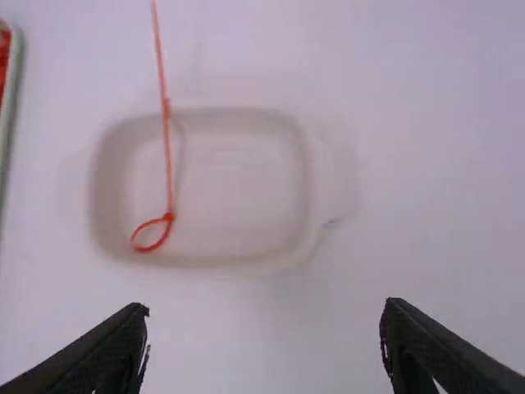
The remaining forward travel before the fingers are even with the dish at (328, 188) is 6.3 in.
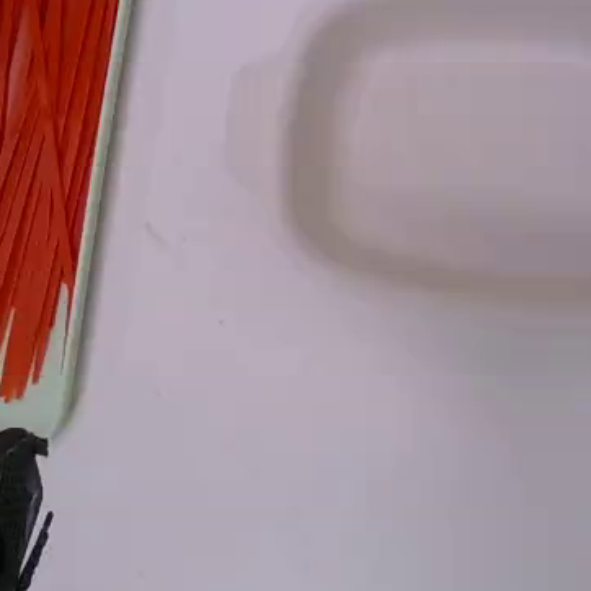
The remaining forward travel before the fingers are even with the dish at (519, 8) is 9.0 in.
